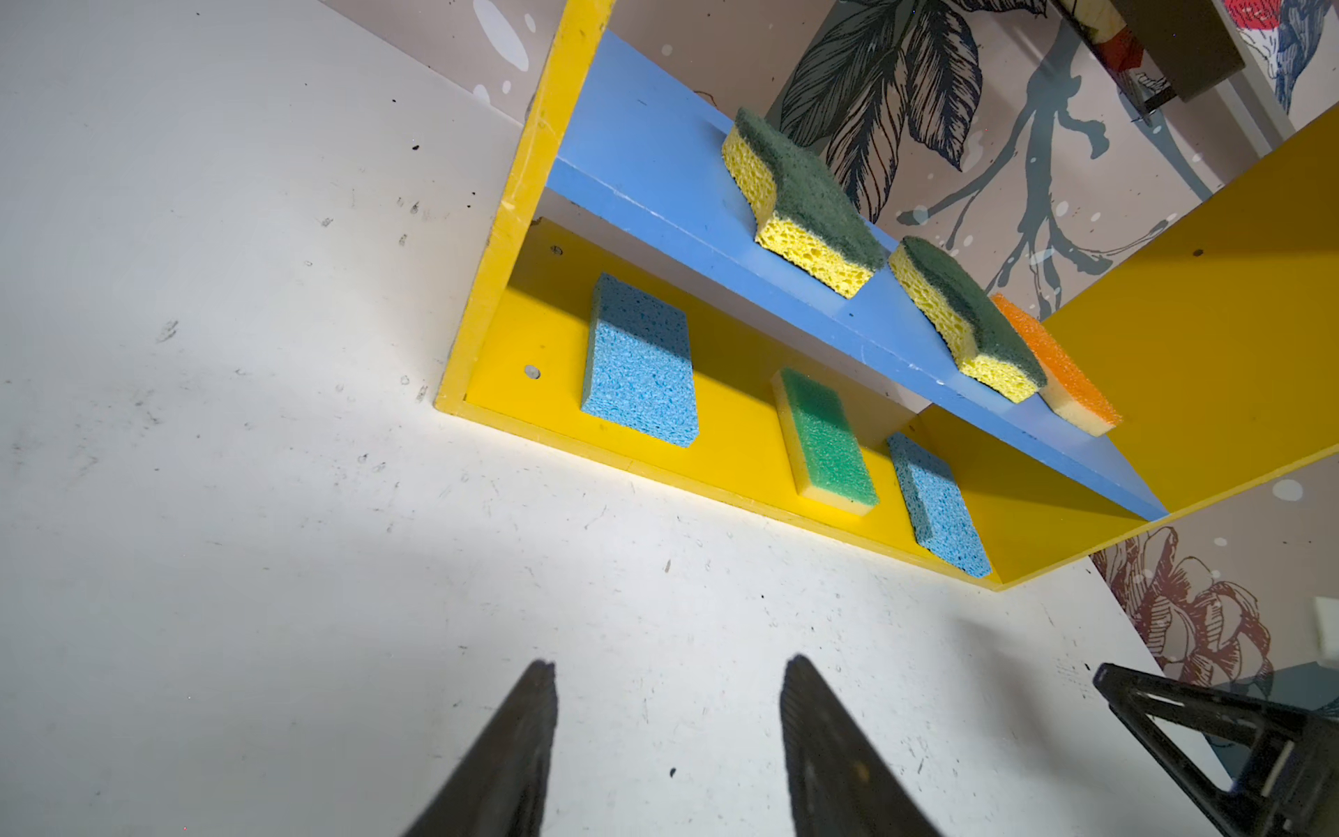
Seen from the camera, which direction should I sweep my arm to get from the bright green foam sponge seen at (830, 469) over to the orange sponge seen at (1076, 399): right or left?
right

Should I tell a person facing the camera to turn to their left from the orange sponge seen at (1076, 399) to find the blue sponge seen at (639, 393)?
no

